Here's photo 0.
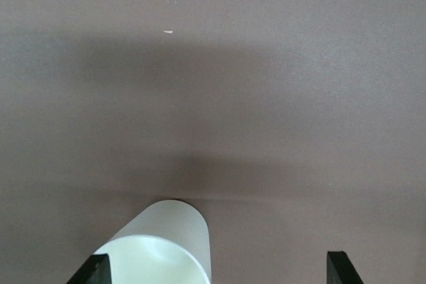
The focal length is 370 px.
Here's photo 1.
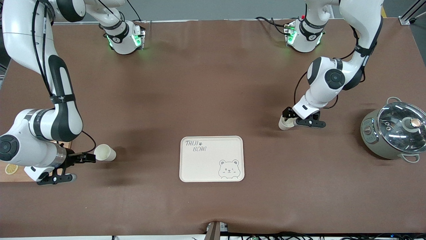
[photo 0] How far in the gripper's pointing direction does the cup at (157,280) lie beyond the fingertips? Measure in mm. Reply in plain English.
The axial distance from the jaws to the cup at (157,280) is 94 millimeters.

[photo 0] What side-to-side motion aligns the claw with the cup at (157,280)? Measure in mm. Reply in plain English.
Taken left-right from the claw, the cup at (157,280) is located 50 millimeters to the left.

